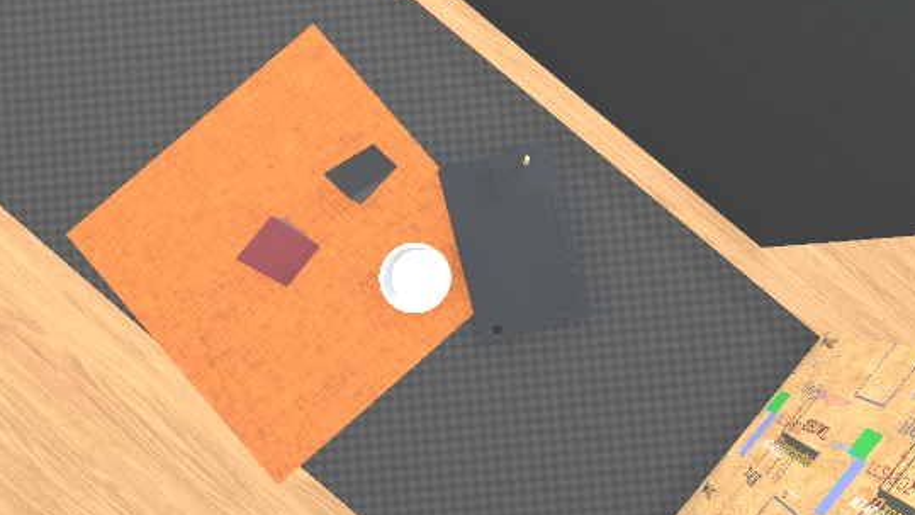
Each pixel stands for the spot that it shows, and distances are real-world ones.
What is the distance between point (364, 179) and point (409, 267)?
Roughly 4.6 inches.
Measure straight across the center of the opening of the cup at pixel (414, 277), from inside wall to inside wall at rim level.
Roughly 2.7 inches.
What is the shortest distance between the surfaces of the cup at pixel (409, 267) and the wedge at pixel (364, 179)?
Roughly 2.9 inches.
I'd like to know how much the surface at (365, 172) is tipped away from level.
Roughly 51°.
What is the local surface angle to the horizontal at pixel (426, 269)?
Roughly 0°.
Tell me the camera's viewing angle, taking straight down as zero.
Roughly 3°.
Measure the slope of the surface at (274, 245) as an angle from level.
Roughly 51°.
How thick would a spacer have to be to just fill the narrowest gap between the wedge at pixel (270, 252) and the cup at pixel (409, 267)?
Roughly 3.5 inches.
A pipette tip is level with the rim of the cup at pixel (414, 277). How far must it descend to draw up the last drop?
Roughly 2.2 inches.
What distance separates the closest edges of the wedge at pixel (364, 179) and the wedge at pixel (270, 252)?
Roughly 2.8 inches.
